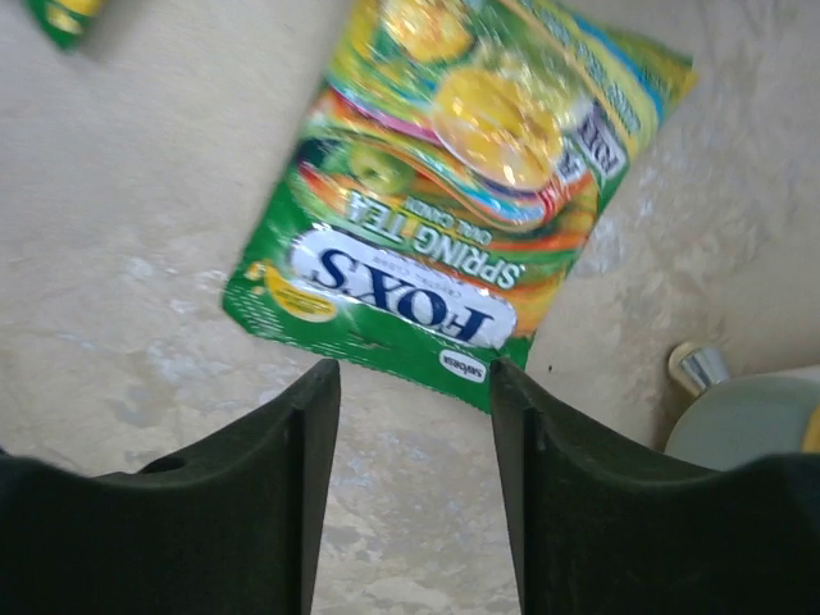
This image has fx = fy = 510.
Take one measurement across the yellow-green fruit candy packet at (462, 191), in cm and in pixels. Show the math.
Actual span ≈ 11.7 cm
Endpoints: (305, 120), (582, 245)
Span in pixels = √((582 − 305)² + (245 − 120)²) = 304 px
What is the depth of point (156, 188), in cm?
19.7
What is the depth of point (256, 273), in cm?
20.4
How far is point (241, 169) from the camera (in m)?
0.200
